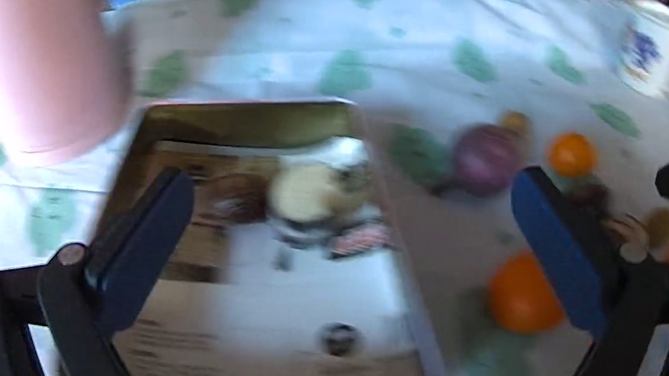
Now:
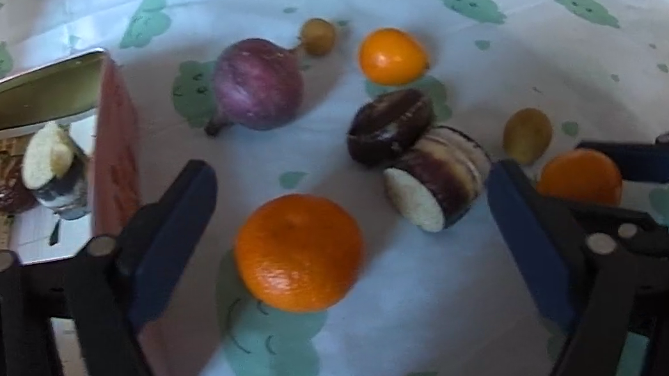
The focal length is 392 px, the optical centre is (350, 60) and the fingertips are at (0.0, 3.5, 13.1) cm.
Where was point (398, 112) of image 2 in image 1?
[596, 202]
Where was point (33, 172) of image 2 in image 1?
[293, 204]
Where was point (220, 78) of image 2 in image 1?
[462, 152]
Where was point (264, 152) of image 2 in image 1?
[480, 214]
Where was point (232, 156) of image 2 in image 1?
[455, 214]
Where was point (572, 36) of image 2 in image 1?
out of view
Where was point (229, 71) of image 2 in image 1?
[473, 147]
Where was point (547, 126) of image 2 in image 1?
out of view
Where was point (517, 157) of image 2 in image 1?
[653, 241]
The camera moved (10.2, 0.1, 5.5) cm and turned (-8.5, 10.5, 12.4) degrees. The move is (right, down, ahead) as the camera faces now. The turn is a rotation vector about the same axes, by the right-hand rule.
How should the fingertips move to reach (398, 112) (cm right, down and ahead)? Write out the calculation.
Same point in image 1: (596, 202)
Lens distortion: too large to triangulate
Depth ≈ 17.6 cm
Right of the camera = (x − centre x) × depth ÷ focal length = (398 − 350) × 17.6 ÷ 392 = 2.2 cm
Down from the camera = (y − centre y) × depth ÷ focal length = (112 − 60) × 17.6 ÷ 392 = 2.3 cm
Offset = (right, down, depth) − fingertips = (2.2, 2.3, 17.6) − (0.0, 3.5, 13.1) = (2.2, -1.2, 4.5) cm
Between the fingers? no
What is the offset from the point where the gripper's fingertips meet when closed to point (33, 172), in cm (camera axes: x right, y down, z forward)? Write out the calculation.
Same point in image 1: (293, 204)
Lens distortion: too large to triangulate
Depth ≈ 13.5 cm
Right of the camera ≈ -15.1 cm
Down from the camera ≈ 5.3 cm
Offset = (right, down, depth) − fingertips = (-15.1, 5.3, 13.5) − (0.0, 3.5, 13.1) = (-15.1, 1.8, 0.4) cm
Between the fingers? no
